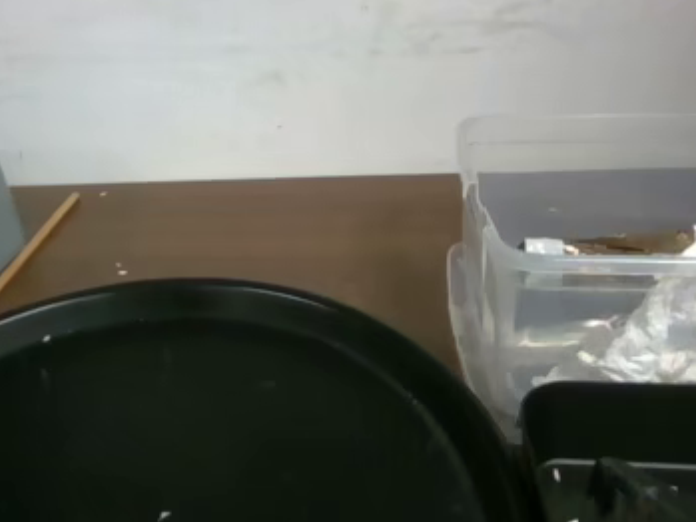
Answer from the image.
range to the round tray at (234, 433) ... 33 cm
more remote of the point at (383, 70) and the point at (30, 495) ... The point at (383, 70)
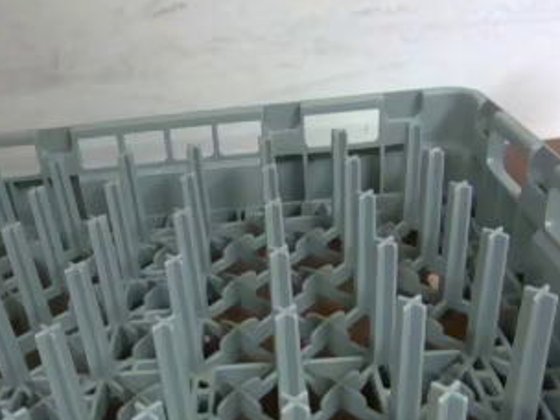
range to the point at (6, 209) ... 50 cm
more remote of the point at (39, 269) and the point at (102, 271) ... The point at (39, 269)
